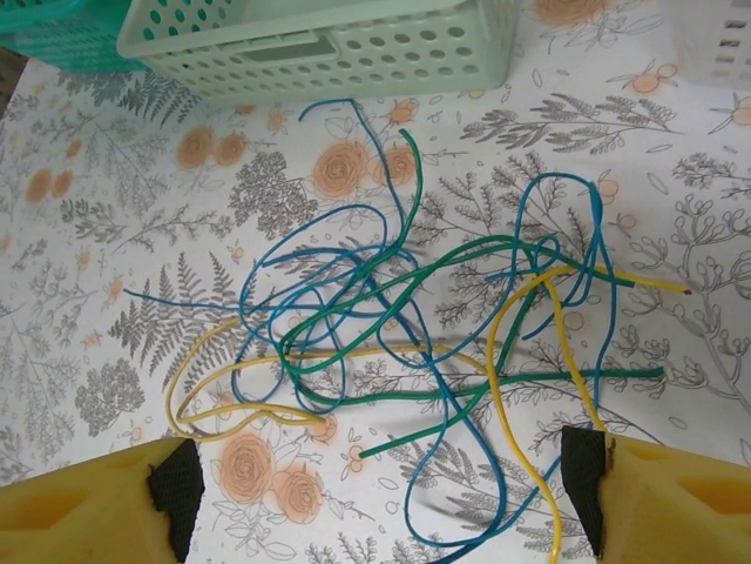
Operator: Which should be considered closer to the gripper's fingertips, the white basket at x=710, y=29 or the pale mint basket at x=238, y=52?
Robot: the white basket
Operator: Which way does the white basket at x=710, y=29 need to move relative to the camera to reach the teal basket at x=68, y=34, farther or closer?
Robot: farther
Operator: If the gripper has to avoid the teal basket at x=68, y=34, which way should it move vertically in the image, up or down?
Robot: down
Operator: To come in line with the gripper, should the teal basket at x=68, y=34 be moved right or left in this photo?
Robot: right
